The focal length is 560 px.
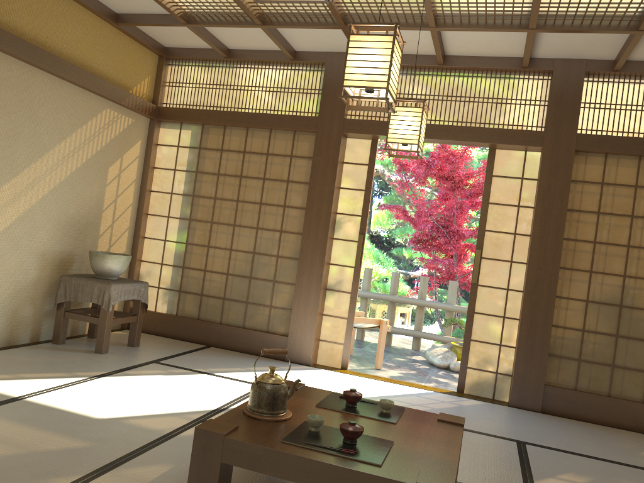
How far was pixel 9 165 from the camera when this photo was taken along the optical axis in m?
4.28

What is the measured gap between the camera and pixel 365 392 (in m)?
4.51

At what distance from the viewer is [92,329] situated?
5.16 m

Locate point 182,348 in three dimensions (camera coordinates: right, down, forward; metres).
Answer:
(-1.31, 1.01, 5.24)

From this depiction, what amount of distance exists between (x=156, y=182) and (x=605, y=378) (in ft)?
15.3

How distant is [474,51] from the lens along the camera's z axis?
4.87m

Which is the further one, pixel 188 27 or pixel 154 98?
pixel 154 98

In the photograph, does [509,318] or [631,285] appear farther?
[509,318]

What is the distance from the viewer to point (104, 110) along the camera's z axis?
5.20m

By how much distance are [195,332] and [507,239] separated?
3165mm

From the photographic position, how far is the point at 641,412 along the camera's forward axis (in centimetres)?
449

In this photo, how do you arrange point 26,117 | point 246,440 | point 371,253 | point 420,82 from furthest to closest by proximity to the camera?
point 371,253 > point 420,82 > point 26,117 > point 246,440

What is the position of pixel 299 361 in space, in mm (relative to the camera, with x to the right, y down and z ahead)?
(-211, 1134, 5277)

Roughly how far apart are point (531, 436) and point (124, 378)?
2.91m

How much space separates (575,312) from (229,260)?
3.24m

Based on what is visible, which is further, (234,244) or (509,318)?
(234,244)

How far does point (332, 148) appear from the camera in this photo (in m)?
5.29

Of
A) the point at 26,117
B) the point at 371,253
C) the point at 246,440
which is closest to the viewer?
the point at 246,440

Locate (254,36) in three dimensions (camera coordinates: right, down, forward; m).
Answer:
(-0.63, -1.92, 5.21)

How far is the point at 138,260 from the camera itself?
5882 millimetres

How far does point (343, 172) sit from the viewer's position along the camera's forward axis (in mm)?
5463

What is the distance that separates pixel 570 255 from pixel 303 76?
298cm

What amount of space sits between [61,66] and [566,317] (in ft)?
15.4
